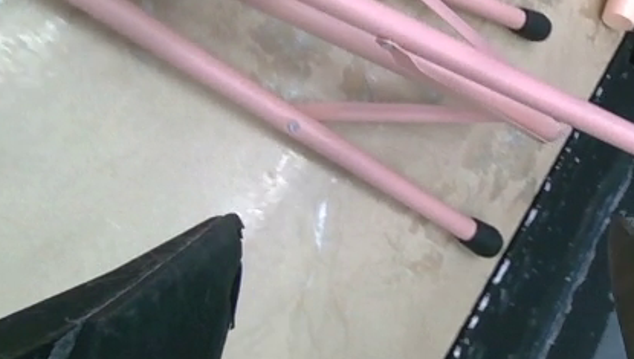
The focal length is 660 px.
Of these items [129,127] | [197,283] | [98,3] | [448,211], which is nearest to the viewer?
[197,283]

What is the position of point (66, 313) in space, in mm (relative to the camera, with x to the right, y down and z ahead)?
(-33, 18, 101)

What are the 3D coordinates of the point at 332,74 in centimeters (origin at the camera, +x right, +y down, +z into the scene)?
(0.9, -5.7, 35.5)

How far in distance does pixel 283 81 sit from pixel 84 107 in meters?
0.091

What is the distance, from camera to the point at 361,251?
36.8 centimetres

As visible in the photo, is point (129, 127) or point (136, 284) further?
point (129, 127)

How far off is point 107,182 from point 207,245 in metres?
0.185

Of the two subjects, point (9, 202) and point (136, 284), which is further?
point (9, 202)

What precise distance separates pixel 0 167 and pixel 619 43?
0.410 meters

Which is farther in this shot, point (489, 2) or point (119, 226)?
point (489, 2)

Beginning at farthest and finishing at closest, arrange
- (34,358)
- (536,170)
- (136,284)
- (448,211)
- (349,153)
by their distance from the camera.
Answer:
(536,170), (448,211), (349,153), (136,284), (34,358)

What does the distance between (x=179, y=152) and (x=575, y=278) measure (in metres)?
0.281

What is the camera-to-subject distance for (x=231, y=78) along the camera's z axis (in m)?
0.312

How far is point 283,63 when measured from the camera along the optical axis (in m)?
0.342

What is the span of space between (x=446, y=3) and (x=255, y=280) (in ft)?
0.620

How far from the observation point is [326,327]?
35.9 centimetres

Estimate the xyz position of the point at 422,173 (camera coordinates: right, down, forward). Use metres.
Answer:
(0.062, -0.004, 0.385)

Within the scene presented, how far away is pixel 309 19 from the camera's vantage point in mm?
291

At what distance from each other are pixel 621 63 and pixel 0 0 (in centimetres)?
40.0

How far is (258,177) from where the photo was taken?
0.338m

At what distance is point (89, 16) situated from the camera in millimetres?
301

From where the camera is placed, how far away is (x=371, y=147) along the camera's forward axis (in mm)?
368

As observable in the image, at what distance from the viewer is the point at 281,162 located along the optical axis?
0.344 metres
